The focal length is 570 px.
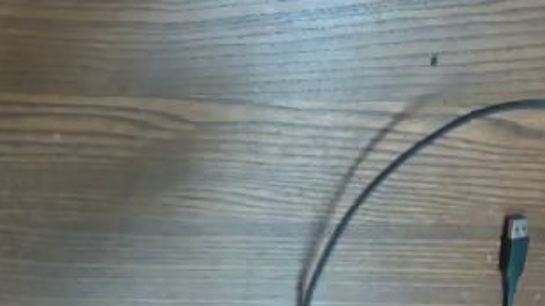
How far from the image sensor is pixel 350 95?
0.330m

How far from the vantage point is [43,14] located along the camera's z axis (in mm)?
297

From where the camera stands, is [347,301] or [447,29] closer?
[447,29]

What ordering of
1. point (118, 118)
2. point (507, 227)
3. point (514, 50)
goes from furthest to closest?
1. point (507, 227)
2. point (514, 50)
3. point (118, 118)

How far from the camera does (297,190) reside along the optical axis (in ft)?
1.106

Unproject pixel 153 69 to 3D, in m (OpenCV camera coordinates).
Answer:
(-0.065, -0.046, 0.311)

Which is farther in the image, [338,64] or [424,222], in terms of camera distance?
[424,222]

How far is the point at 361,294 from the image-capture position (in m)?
0.357

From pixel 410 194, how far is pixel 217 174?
4.61 inches

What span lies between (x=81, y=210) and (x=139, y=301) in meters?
0.065

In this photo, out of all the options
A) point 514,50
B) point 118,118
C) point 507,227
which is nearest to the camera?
point 118,118

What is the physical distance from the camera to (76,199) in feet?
1.048

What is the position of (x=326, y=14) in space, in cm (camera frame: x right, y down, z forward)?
(2.9, -7.6, 31.9)

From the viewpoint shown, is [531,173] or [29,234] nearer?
[29,234]

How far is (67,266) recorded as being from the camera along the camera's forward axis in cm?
32.7

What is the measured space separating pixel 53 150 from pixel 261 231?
0.416ft

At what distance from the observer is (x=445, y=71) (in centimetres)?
33.5

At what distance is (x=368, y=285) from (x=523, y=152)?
124 millimetres

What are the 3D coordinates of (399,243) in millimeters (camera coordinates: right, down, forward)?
(78, 56, 354)

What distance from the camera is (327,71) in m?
0.325

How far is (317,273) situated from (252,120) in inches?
4.05

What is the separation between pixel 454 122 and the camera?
342 mm

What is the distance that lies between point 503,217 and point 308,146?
0.437 ft
